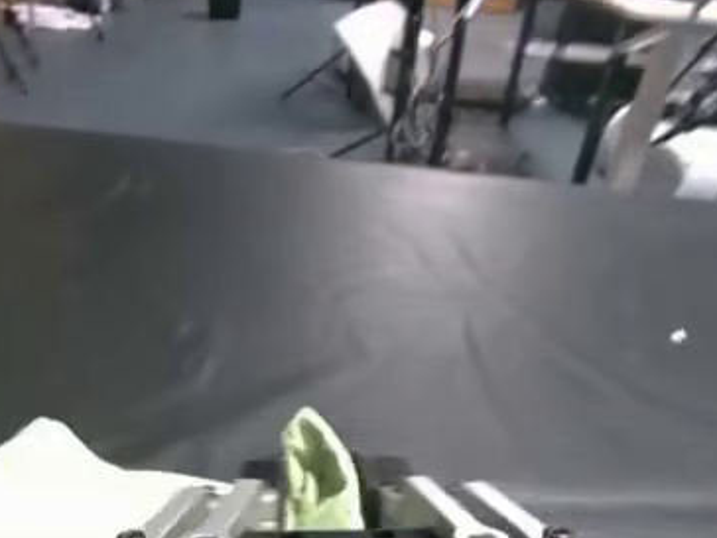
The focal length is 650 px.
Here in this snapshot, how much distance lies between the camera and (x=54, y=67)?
3.411m

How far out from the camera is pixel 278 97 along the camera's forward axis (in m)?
3.318

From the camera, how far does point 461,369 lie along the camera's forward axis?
0.964 feet

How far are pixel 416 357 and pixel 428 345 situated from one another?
0.012 m

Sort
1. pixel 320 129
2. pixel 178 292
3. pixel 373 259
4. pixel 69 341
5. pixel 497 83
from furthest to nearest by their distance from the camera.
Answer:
pixel 497 83, pixel 320 129, pixel 373 259, pixel 178 292, pixel 69 341

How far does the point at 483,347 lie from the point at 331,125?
2.813m

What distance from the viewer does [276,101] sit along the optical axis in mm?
3252

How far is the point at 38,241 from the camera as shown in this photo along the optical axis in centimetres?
34.3

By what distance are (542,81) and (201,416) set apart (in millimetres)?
3767

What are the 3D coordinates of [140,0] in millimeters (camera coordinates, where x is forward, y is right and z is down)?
(5076, -1714, -2098)

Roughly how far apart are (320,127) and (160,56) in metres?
1.423

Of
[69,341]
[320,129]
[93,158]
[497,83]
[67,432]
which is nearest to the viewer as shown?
[67,432]

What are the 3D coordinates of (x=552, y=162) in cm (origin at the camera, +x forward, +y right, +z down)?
(287.1, 80.8, -44.3)

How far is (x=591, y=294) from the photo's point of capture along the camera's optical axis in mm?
363

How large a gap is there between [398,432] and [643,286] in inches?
7.56

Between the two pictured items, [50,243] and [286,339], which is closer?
[286,339]

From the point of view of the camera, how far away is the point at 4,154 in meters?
0.433

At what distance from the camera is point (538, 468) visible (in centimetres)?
24.9

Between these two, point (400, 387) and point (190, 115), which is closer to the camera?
point (400, 387)

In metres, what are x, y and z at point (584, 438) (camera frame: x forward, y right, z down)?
(0.266, 0.090, 0.068)

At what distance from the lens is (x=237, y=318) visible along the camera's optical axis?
1.006ft

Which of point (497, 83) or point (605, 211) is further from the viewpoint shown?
point (497, 83)

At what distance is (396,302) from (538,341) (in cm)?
7.1
